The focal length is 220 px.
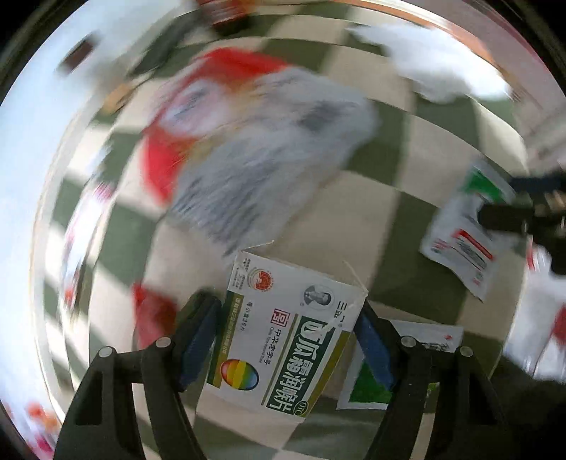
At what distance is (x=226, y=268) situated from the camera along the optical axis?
172 millimetres

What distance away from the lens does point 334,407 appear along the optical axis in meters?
0.136

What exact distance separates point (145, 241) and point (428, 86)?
1.220 feet

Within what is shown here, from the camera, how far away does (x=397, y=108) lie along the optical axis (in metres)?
0.169

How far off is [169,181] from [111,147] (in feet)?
0.543

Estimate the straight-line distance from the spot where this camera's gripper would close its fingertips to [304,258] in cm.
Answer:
4.1

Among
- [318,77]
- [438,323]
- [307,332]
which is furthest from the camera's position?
[318,77]

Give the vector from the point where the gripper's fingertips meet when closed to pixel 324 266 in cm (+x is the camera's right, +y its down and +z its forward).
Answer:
(3.1, -1.4, 2.9)

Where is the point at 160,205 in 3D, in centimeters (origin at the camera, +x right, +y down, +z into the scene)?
(-12.4, -3.4, 19.1)

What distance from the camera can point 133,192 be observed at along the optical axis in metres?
0.200

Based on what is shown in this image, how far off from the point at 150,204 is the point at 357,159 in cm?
20.7

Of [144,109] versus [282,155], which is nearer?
[282,155]

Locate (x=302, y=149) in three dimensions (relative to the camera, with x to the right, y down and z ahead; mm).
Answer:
(16, -74, 168)

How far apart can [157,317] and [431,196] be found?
0.265 m

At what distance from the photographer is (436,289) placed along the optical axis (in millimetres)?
143

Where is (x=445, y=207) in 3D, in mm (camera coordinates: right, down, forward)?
(143, -28, 149)

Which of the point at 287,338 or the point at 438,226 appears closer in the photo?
the point at 287,338

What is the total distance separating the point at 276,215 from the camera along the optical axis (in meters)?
0.168

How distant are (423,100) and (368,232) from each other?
6.94 inches

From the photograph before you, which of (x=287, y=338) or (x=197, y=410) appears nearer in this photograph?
(x=287, y=338)

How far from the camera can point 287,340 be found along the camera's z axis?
0.101 meters

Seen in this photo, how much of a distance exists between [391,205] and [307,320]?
11.8cm

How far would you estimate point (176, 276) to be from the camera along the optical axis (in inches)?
7.02

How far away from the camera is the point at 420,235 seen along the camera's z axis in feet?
0.499

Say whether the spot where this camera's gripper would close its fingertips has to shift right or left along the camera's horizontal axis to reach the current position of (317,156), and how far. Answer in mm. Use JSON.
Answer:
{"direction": "right", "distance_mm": 29}

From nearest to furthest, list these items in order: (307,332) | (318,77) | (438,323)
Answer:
(307,332), (438,323), (318,77)

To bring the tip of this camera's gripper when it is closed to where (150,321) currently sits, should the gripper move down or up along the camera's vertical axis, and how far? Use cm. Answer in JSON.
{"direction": "down", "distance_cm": 4.0}
